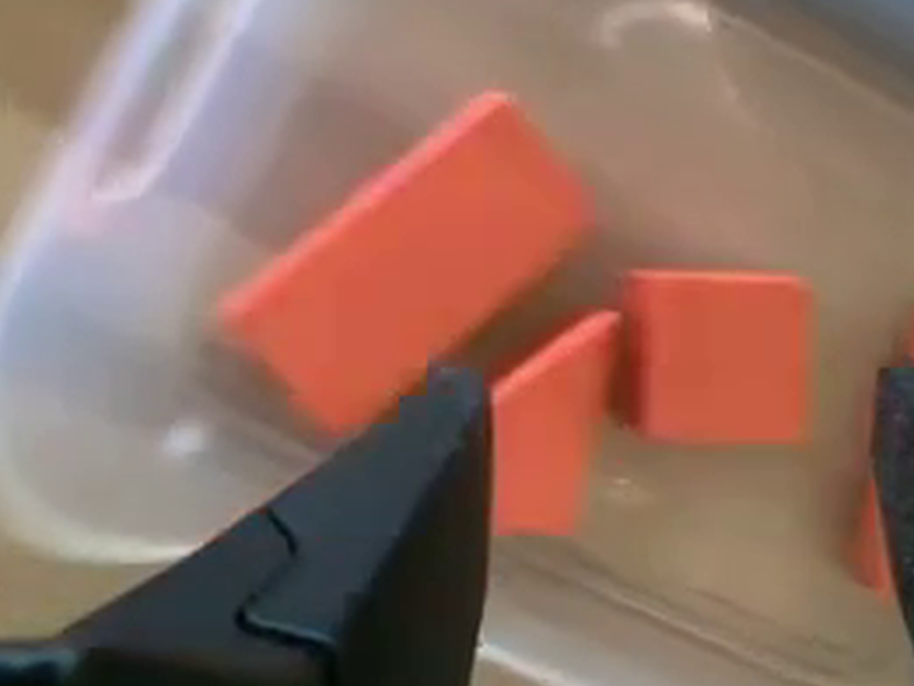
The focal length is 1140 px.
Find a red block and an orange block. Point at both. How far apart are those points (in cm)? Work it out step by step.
Red block: at (548, 400), depth ~ 20.0 cm
Orange block: at (453, 229), depth ~ 19.9 cm
Offset in the image plane ~ 3.4 cm
Depth offset = 20.0 - 19.9 = 0.1 cm
Distance = sqrt(offset in the image plane**2 + depth offset**2) = sqrt(3.4**2 + 0.1**2) = 3.4 cm
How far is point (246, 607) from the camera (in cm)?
6.2
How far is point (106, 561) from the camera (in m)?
0.213
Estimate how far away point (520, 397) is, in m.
0.198
